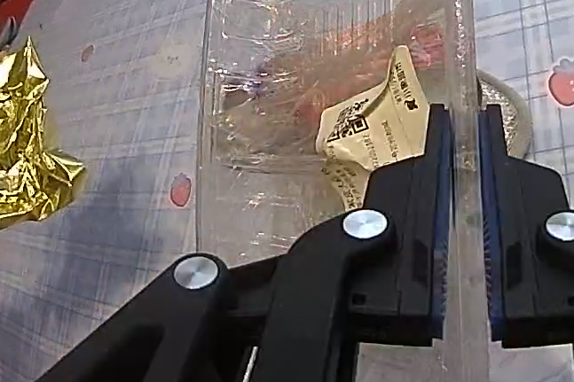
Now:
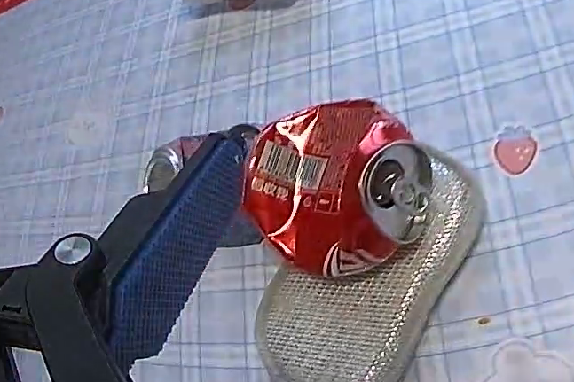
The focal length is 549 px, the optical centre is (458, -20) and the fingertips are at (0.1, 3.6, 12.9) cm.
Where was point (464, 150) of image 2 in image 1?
[520, 80]
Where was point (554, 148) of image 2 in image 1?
out of view
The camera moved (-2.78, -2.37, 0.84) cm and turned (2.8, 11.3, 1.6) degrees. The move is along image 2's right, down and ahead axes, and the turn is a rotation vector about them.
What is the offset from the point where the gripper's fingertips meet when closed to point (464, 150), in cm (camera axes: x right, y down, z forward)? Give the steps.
Same point in image 1: (520, 80)
Lens distortion: small
With the camera's turn undone = (520, 80) rotated by (-2.8, -11.3, -1.6) degrees = (415, 107)
Parallax in x = 415 − 464 = -49 px
Pixels from centre = 415 − 458 = -43 px
Depth = (focal length × move right − pixels from centre × move ahead) ÷ parallax = (549 × (-2.78) − (-43) × 0.84) ÷ (-49) = (-1526.22 − (-36.12)) ÷ (-49) = -1490.1 ÷ (-49) = 30.4 cm
Right of the camera ≈ 0.3 cm
Down from the camera ≈ 9.8 cm
From the fingertips = (right, down, depth) − fingertips = (0.3, 9.8, 30.4) − (0.1, 3.6, 12.9) = (0.2, 6.2, 17.5) cm
Would closing now pinch that exact spot? no
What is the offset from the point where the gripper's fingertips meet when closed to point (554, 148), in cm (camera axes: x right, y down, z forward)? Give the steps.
Same point in image 1: out of view, so can't triangulate
Depth ≈ 29.2 cm
Right of the camera ≈ 5.4 cm
Down from the camera ≈ 9.4 cm
From the fingertips = (right, down, depth) − fingertips = (5.4, 9.4, 29.2) − (0.1, 3.6, 12.9) = (5.3, 5.8, 16.3) cm
Would closing now pinch that exact spot? no
